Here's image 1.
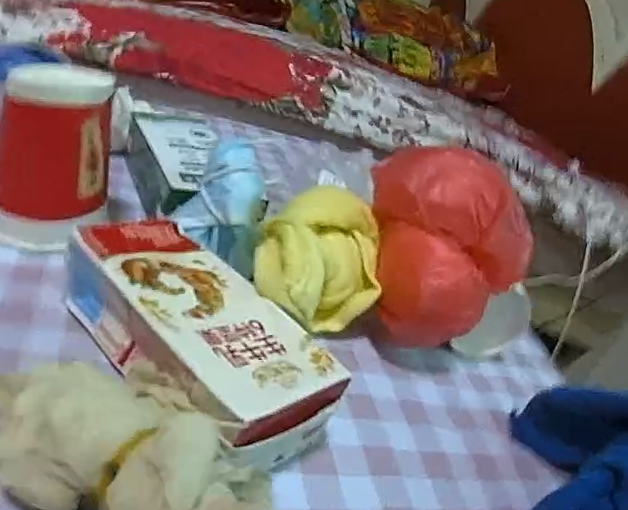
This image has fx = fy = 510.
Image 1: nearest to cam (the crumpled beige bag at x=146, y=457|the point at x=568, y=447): The crumpled beige bag at x=146, y=457.
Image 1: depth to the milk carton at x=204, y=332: 15.2 cm.
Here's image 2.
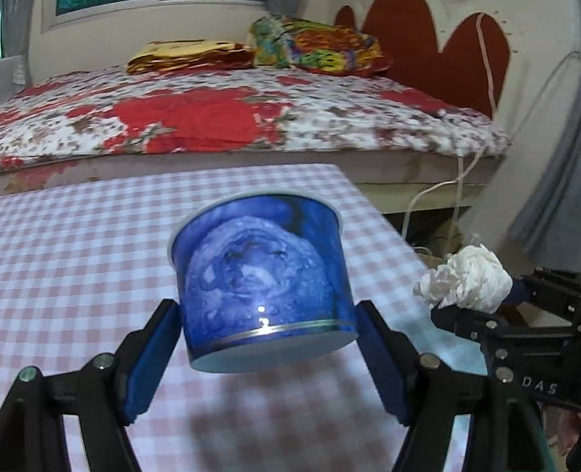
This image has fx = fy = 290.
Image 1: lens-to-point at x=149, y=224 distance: 20.2 cm.
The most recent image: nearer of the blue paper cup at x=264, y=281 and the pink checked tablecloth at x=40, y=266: The blue paper cup.
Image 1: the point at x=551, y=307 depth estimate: 85.7 cm.
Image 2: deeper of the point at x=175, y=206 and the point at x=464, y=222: The point at x=464, y=222.
